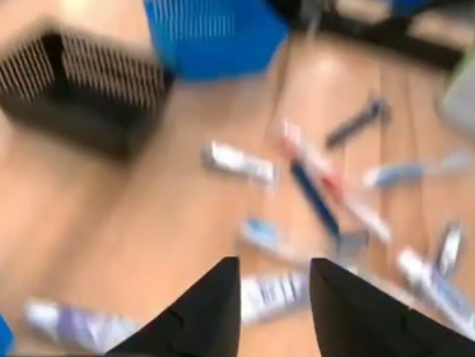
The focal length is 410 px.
- Which side edge, right or left, could the white-capped toothpaste tube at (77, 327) reach only after the longer sideways trip?
= right
- If I flick the white-capped toothpaste tube sideways toward whichever left-or-right border of the image is closest, does it go left or right?
= left
